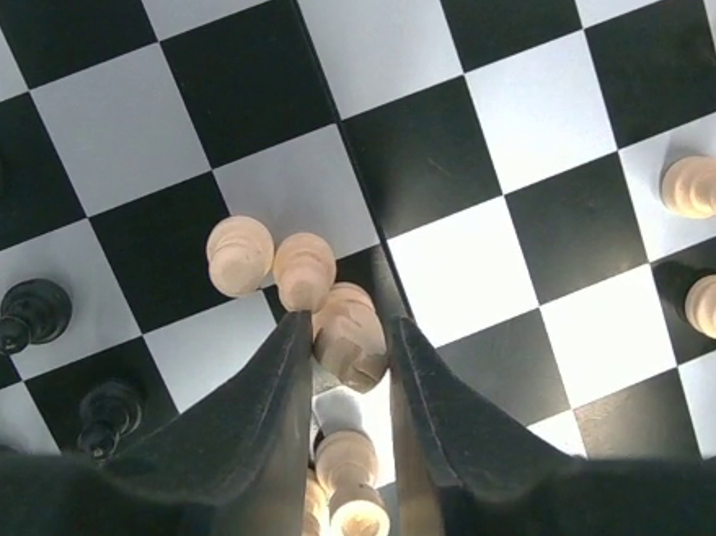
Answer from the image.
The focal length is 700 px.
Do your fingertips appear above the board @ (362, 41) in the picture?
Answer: No.
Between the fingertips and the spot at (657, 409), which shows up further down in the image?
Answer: The spot at (657, 409) is further down in the image.
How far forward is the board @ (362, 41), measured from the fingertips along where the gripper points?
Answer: 6.0 cm ahead.
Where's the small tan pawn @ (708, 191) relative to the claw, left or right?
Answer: Right.
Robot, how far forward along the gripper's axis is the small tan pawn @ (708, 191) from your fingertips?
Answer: Looks like 3.4 cm.
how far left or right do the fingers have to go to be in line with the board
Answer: Around 0.2 cm to the right.
